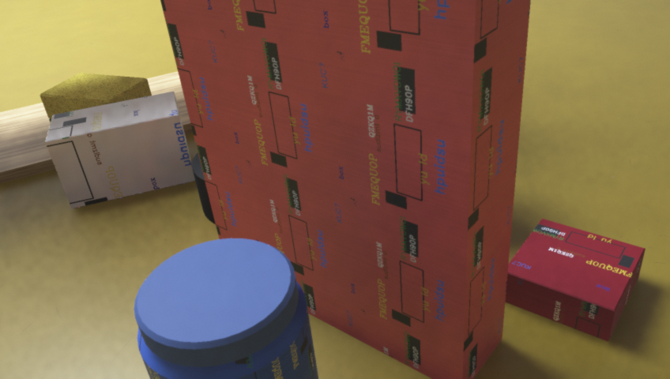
### Give me the depth of the jar at (225, 315).
The depth is 0.259 metres.

### Which of these two is further from the camera: pixel (321, 292), the box at (119, 149)?
Probably the box at (119, 149).

### Judging from the image, how far is the box at (119, 149) from pixel (42, 263)?
I get 0.128 metres.

### How far away from the viewer does pixel (290, 230) sit?
I'd estimate 0.398 metres.

### What's the distance from my viewpoint to pixel (273, 185)?
Maybe 0.386 metres.

